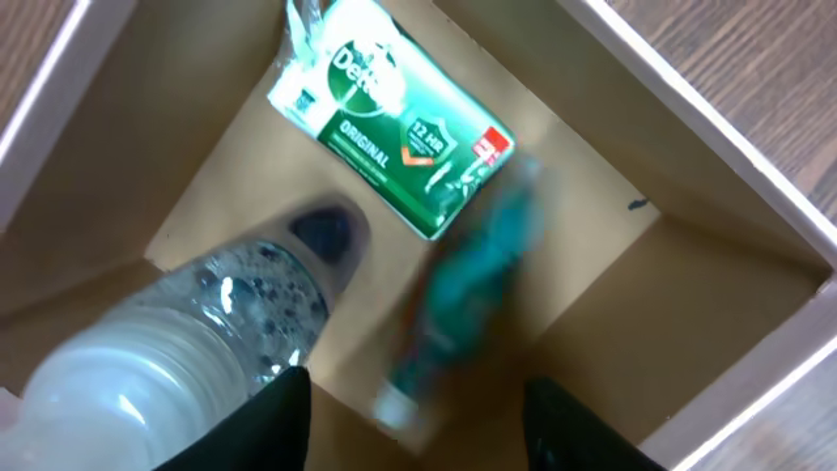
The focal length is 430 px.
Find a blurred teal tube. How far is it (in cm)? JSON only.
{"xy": [472, 283], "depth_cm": 21.1}
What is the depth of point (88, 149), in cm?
12.1
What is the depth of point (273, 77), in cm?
19.0
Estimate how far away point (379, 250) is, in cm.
20.9
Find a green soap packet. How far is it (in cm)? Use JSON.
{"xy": [386, 118], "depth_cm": 16.3}
